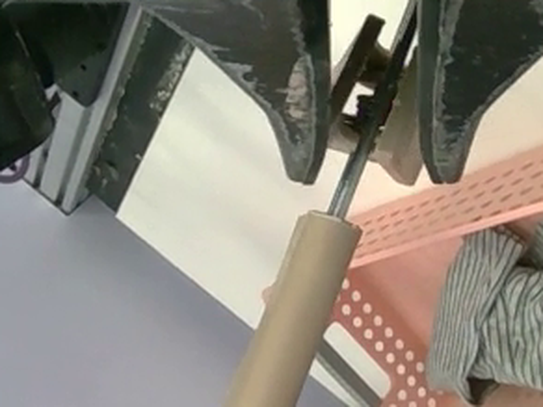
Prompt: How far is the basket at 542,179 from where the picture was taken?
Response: approx. 43.2 centimeters

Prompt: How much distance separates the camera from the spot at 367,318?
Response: approx. 65.8 centimeters

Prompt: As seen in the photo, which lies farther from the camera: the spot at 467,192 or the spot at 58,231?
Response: the spot at 58,231

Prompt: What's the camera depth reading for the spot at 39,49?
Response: approx. 59.3 centimeters

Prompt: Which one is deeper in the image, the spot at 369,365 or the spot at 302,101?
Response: the spot at 369,365

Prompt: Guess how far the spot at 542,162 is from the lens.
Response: approx. 45.4 centimeters

